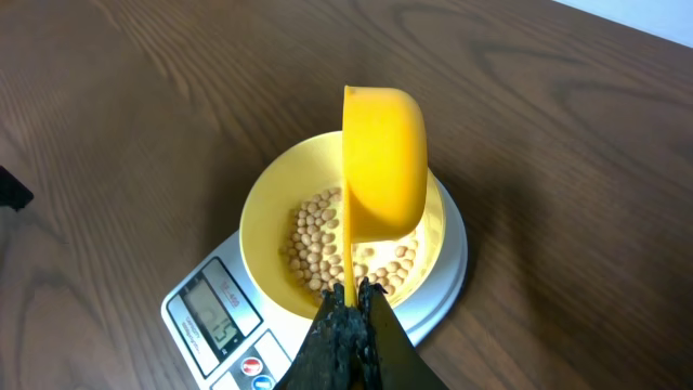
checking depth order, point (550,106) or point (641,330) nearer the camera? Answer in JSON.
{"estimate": "point (641,330)"}
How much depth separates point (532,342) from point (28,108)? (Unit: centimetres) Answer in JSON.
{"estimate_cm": 22.2}
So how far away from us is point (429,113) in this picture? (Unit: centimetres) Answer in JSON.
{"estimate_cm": 32.6}
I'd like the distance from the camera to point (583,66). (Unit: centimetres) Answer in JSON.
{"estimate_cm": 32.0}
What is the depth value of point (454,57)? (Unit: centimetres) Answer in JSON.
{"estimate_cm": 35.3}
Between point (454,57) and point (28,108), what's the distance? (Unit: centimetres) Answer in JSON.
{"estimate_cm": 52.4}
